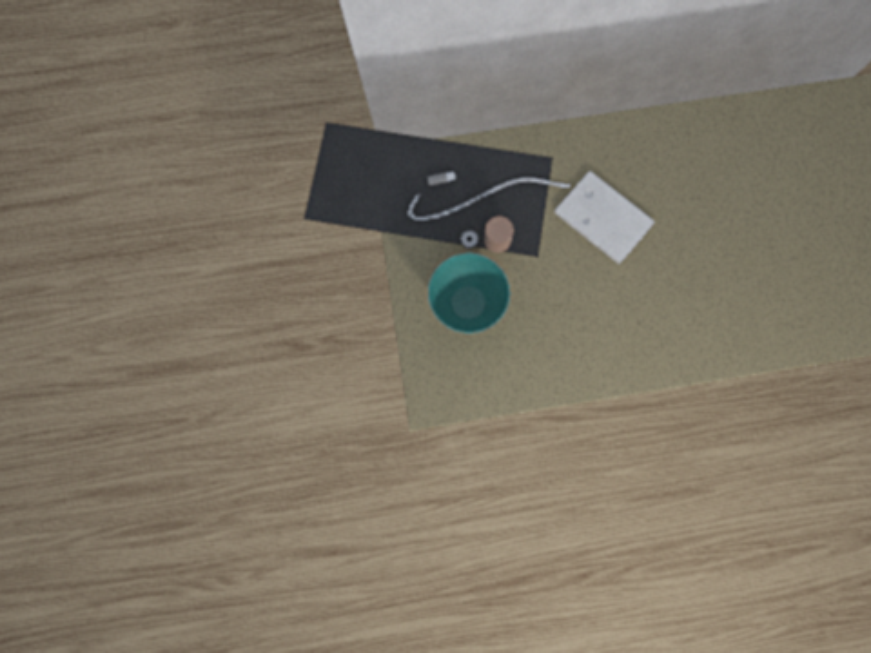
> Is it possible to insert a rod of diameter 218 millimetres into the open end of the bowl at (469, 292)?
nope
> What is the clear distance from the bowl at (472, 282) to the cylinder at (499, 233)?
42 millimetres
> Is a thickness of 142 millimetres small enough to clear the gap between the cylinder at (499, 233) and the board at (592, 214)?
nope
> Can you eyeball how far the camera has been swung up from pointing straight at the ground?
11°
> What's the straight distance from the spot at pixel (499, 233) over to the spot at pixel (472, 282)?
106 millimetres
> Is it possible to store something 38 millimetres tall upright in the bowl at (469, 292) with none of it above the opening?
yep
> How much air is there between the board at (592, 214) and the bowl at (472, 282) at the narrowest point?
187 millimetres
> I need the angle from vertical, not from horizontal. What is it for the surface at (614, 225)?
90°
